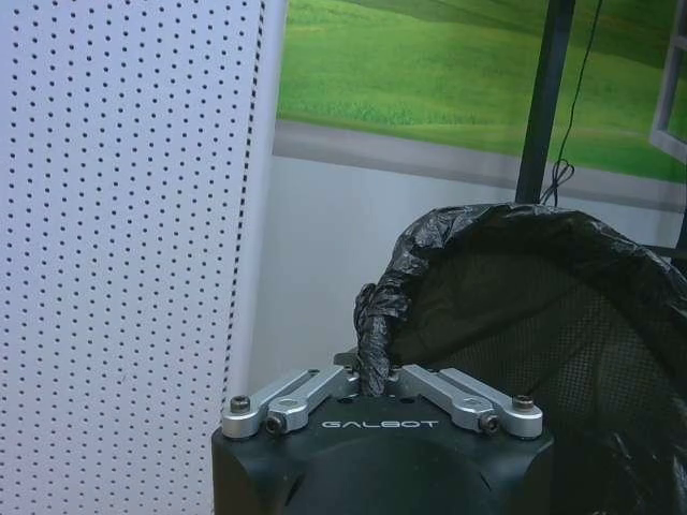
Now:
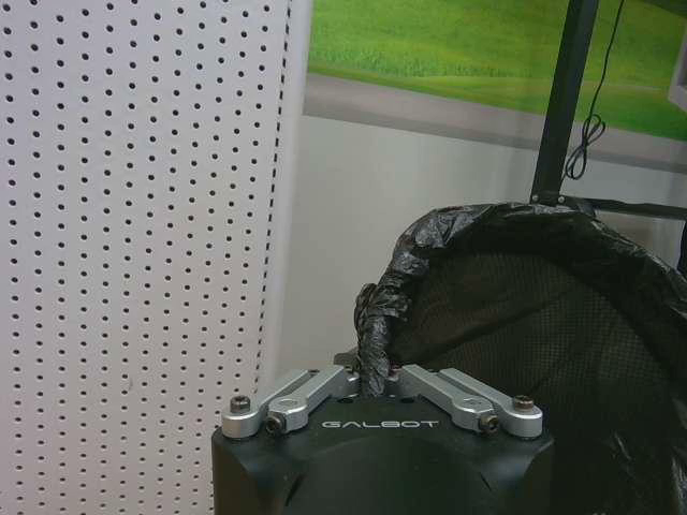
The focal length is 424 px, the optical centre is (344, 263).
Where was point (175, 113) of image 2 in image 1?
[163, 171]
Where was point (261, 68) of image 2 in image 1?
[230, 136]
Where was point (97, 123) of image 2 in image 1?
[105, 179]
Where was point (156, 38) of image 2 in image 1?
[151, 117]
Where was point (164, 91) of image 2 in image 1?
[156, 155]
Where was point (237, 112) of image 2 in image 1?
[212, 169]
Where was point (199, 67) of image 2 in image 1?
[182, 137]
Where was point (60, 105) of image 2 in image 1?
[80, 166]
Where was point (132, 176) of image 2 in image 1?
[130, 218]
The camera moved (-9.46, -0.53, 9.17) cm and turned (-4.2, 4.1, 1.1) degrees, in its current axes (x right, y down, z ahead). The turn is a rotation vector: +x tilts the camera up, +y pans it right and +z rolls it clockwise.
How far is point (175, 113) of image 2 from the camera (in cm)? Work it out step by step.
Same point in image 1: (163, 171)
Lens distortion: small
With the camera's turn undone = (163, 171) rotated by (4.2, -4.1, -1.1) degrees = (120, 138)
Shift in x = 120 - 175 = -55 px
Pixels from centre = 120 - 344 = -224 px
Depth = (focal length * move right - pixels from centre * move ahead) / shift = (424 * (-9.46) - (-224) * 9.17) / (-55) = (-4011.04 - (-2054.08)) / (-55) = -1956.96 / (-55) = 35.6 cm
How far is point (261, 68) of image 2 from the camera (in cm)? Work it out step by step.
Same point in image 1: (230, 136)
Lens distortion: small
With the camera's turn undone = (230, 136) rotated by (4.2, -4.1, -1.1) degrees = (191, 101)
Shift in x = 191 - 261 = -70 px
Pixels from centre = 191 - 344 = -153 px
Depth = (focal length * move right - pixels from centre * move ahead) / shift = (424 * (-9.46) - (-153) * 9.17) / (-70) = (-4011.04 - (-1403.01)) / (-70) = -2608.03 / (-70) = 37.3 cm
